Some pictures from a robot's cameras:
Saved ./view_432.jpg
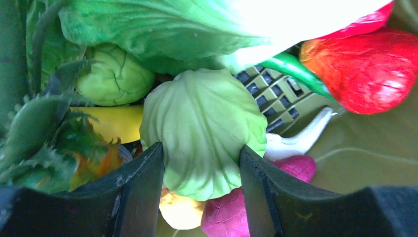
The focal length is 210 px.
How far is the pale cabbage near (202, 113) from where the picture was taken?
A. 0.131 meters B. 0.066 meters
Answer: A.
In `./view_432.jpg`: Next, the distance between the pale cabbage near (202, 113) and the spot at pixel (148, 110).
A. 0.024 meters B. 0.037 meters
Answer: B.
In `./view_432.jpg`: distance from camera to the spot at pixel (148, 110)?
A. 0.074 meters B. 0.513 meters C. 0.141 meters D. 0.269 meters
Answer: C.
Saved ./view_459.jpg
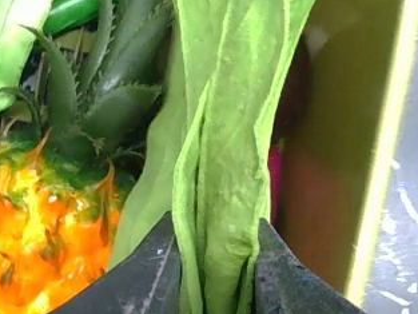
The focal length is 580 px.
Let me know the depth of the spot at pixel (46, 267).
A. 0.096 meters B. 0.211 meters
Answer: B.
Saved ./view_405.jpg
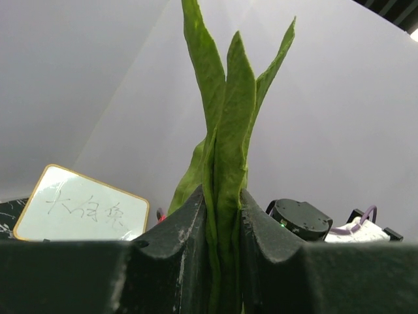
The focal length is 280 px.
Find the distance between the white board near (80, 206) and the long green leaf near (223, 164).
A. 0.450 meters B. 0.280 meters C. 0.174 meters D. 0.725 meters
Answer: D.
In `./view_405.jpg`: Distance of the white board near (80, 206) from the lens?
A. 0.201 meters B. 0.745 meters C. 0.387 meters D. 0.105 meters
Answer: B.
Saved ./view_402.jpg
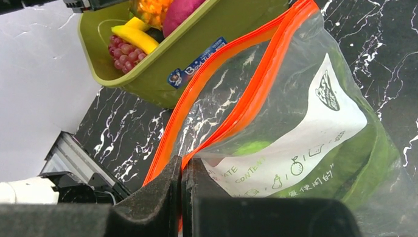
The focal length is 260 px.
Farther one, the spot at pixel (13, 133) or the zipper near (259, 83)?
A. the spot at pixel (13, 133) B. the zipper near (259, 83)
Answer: A.
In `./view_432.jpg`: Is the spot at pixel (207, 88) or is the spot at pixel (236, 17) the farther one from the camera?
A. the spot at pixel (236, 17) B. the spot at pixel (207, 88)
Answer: B.
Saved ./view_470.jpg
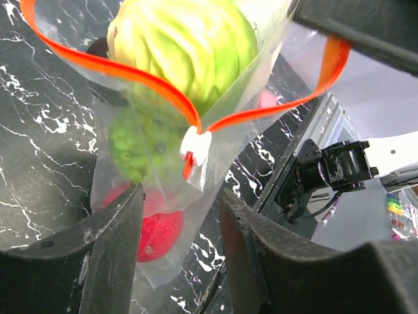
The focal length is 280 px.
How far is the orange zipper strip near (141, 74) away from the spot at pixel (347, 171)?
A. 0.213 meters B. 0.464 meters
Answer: B.
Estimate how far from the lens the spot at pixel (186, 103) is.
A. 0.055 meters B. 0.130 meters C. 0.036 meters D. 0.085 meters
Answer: B.
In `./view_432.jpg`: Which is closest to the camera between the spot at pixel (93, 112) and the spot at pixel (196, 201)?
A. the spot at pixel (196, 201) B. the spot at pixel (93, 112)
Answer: B.
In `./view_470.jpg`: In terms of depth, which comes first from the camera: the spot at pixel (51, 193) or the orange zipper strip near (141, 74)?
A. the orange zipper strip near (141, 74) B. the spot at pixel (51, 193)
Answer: A.
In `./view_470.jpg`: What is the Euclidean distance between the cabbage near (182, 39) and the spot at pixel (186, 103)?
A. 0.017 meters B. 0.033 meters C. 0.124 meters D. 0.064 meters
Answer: B.
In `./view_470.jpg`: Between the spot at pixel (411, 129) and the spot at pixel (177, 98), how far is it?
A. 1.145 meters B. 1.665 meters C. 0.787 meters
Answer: C.
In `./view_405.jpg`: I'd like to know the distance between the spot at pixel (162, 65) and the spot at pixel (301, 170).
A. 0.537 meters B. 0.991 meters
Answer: A.
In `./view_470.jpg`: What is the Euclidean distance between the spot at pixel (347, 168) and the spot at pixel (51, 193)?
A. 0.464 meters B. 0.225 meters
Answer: A.
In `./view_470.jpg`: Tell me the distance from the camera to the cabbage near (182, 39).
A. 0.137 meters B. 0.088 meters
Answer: A.
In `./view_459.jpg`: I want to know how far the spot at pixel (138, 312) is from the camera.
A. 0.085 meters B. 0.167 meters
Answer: A.
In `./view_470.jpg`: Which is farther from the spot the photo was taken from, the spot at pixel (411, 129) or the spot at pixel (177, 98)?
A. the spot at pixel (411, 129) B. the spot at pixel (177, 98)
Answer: A.
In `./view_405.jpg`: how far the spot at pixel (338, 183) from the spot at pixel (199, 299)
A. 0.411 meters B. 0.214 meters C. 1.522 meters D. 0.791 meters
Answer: D.
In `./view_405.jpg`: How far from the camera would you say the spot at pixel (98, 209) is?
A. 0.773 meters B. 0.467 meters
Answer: A.
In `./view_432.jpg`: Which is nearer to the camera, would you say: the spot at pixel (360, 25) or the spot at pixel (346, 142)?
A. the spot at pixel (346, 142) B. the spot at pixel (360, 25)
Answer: B.
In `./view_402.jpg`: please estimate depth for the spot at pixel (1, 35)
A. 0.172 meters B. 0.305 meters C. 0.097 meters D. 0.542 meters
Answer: D.
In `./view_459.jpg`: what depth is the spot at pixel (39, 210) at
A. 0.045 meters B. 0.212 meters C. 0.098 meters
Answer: B.
